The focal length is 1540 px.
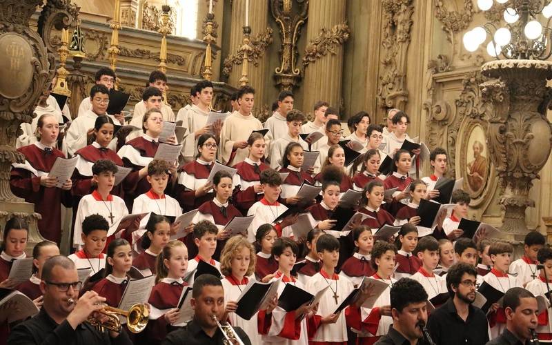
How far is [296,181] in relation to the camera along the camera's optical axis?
56.5ft

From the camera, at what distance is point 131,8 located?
2730 centimetres

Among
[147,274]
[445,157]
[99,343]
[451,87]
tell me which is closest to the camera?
[99,343]

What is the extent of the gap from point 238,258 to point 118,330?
11.9 ft

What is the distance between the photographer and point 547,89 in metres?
17.1

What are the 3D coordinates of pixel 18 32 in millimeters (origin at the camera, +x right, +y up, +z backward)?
(-1955, 1063, -11709)

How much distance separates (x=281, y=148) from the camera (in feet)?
60.6

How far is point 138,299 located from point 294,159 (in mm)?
7109

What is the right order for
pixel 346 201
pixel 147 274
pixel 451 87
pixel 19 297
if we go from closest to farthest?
pixel 19 297
pixel 147 274
pixel 346 201
pixel 451 87

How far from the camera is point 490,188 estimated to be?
23091 mm

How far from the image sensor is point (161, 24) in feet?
89.7

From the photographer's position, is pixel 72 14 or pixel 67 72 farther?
pixel 67 72

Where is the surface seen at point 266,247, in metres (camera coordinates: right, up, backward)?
(-0.08, -0.66, -13.60)

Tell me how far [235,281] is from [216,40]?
17698 mm

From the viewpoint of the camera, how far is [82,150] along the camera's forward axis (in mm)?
15599

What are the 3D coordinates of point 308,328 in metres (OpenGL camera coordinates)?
(0.27, -1.31, -12.95)

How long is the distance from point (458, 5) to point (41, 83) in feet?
45.4

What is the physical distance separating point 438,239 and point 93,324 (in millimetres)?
9256

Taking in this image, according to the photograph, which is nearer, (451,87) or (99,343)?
(99,343)

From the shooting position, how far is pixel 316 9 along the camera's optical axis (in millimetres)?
28870

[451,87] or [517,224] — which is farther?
[451,87]

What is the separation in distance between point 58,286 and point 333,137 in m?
11.5

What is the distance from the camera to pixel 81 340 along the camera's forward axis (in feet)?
26.3
